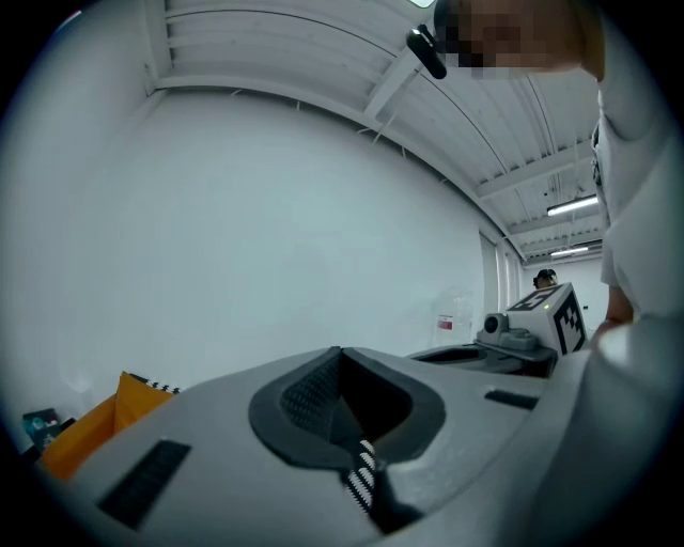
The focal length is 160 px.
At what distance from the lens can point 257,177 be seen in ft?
2.781

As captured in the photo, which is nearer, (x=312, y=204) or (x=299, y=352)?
(x=299, y=352)

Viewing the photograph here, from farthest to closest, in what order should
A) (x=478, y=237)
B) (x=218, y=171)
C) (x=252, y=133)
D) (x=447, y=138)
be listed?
(x=478, y=237)
(x=447, y=138)
(x=252, y=133)
(x=218, y=171)

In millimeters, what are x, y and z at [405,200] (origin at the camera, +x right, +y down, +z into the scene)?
(601, -647, 1347)

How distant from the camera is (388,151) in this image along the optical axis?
138.9cm

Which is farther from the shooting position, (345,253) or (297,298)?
(345,253)

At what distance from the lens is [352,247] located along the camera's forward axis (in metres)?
1.044

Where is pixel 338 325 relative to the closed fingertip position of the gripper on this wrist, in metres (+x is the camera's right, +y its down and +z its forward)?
(-0.017, 0.271, 0.819)

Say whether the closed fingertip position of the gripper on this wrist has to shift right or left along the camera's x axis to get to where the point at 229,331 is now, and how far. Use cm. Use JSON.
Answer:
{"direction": "left", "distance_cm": 56.1}

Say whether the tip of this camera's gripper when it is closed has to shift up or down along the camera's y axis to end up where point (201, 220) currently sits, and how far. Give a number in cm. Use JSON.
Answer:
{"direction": "up", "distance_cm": 32.5}

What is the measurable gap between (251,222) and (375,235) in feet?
2.678

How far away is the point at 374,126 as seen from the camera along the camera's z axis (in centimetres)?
116.8

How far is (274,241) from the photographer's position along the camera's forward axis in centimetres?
84.8

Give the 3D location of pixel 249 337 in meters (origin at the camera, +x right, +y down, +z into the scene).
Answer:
(-0.459, 0.338, 0.725)

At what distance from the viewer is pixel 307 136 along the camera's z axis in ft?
3.385

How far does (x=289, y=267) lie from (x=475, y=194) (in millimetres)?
2642

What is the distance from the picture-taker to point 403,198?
1.341 metres

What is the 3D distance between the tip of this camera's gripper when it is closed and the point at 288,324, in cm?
79.6

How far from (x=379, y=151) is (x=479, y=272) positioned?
6.708ft

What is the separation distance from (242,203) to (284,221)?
272 millimetres

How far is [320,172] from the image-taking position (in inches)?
40.45

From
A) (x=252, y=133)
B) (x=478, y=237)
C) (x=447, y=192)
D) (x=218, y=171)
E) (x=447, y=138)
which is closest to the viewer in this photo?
(x=218, y=171)

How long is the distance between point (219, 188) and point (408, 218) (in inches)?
56.25

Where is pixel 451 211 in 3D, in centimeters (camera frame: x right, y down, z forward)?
(140.0, -75.2, 171.8)

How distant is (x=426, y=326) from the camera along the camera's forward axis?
1.243 metres

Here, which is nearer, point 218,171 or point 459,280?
point 218,171

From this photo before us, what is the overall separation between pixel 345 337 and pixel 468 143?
7.720 feet
